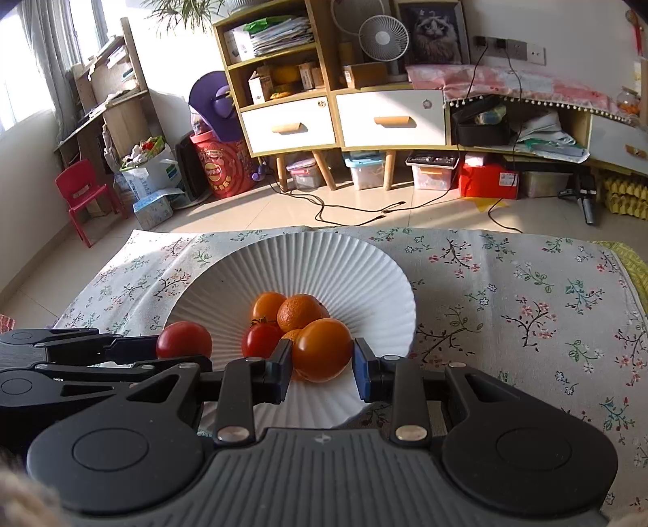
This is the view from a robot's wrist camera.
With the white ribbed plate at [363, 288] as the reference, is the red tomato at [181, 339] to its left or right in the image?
left

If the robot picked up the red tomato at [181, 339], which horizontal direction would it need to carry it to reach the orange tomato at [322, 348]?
right

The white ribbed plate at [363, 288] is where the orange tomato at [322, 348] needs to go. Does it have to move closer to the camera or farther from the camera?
farther

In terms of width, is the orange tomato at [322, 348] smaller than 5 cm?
yes

